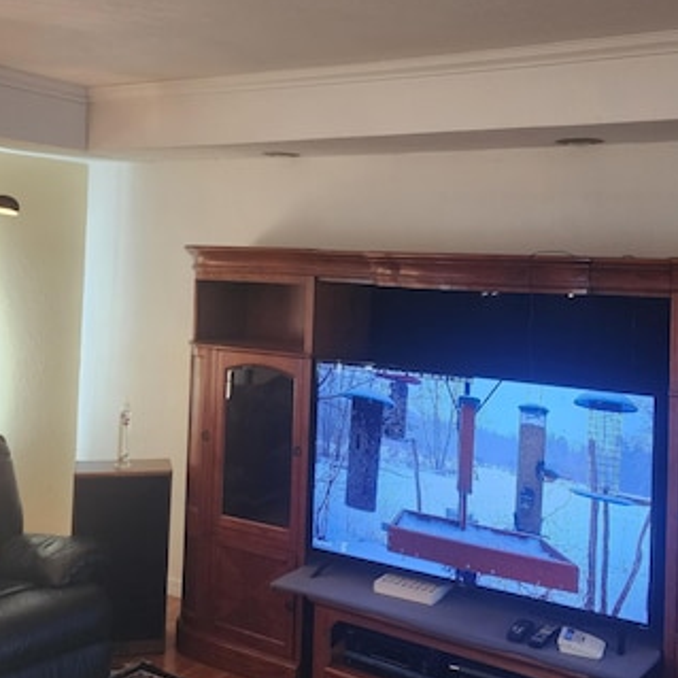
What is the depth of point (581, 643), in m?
2.96
